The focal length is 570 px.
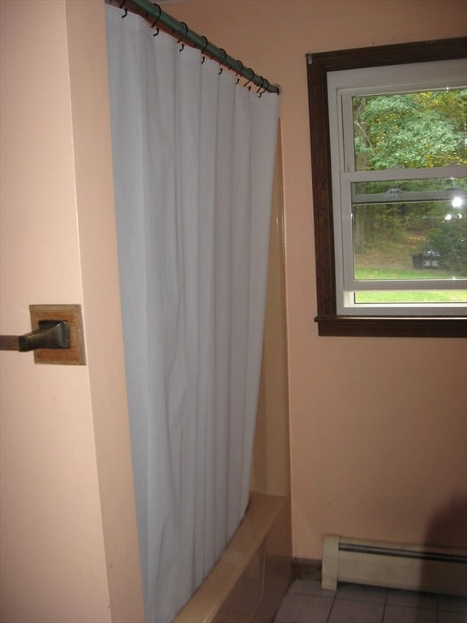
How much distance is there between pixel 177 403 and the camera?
144 cm

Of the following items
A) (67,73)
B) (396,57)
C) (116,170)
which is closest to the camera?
(67,73)

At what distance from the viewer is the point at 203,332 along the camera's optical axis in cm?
155

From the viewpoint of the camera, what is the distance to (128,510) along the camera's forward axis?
115cm

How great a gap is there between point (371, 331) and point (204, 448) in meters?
0.90

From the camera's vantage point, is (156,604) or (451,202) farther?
(451,202)

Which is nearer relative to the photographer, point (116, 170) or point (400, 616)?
point (116, 170)

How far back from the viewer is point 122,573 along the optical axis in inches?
44.1

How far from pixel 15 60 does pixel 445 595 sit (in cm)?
222

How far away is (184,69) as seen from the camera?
4.75 feet

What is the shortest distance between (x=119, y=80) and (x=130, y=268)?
1.33ft

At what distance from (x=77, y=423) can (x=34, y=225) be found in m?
0.37

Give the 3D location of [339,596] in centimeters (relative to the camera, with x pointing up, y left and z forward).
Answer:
(-111, -41, 220)

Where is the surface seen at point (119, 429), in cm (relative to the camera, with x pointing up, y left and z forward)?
(-23, 23, 113)

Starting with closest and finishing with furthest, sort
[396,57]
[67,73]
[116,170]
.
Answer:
[67,73], [116,170], [396,57]

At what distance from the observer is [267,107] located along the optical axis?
1940mm

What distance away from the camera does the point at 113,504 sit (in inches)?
43.3

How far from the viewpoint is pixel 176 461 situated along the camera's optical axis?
1.44 m

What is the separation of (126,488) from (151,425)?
7.5 inches

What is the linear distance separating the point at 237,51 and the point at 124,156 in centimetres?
120

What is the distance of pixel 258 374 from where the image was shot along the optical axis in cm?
196

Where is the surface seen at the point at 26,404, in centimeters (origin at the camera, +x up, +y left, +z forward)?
(-18, 40, 109)

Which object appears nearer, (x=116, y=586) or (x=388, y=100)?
(x=116, y=586)
